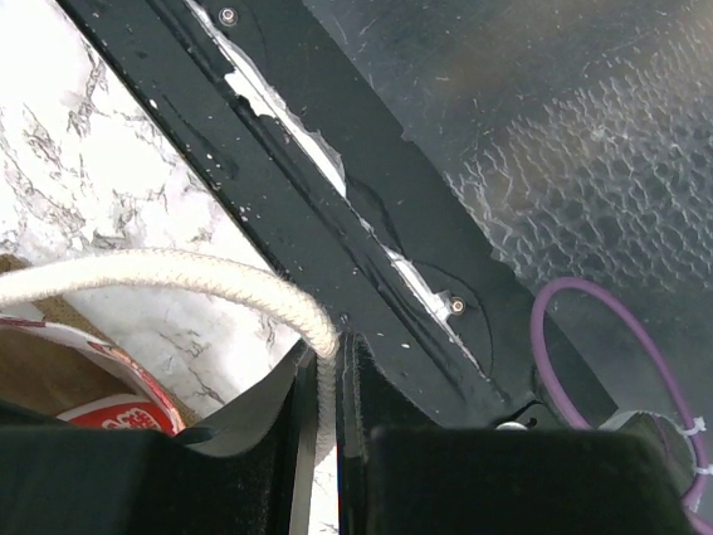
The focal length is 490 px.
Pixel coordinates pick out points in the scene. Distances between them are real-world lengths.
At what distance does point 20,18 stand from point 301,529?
0.36 m

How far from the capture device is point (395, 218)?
0.33m

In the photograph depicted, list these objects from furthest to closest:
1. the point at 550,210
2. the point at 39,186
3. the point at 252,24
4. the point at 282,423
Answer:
the point at 550,210, the point at 252,24, the point at 39,186, the point at 282,423

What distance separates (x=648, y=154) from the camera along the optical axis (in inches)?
14.29

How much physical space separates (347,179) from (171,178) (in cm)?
11.3

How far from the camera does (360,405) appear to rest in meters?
0.09

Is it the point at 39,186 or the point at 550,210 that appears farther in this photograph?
the point at 550,210

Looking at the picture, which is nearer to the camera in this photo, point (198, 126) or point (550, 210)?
point (198, 126)

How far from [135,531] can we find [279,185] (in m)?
0.30

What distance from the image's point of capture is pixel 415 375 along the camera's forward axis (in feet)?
1.08

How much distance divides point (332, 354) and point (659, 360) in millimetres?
319

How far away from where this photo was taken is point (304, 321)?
120 mm

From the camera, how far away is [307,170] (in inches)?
12.90

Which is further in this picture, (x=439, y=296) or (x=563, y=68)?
(x=563, y=68)

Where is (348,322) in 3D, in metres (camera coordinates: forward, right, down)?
(0.326, -0.005, 0.037)

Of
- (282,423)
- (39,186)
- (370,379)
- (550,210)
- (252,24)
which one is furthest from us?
(550,210)

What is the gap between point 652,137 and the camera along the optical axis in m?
0.36

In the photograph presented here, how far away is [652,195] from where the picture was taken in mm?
361

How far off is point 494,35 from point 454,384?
0.24 metres

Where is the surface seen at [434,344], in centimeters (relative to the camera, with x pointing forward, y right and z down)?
(33.2, 5.3, 5.2)

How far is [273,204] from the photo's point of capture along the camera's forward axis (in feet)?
1.06

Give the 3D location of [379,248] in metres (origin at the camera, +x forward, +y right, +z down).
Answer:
(0.331, 0.015, -0.012)

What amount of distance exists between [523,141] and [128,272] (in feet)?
0.99
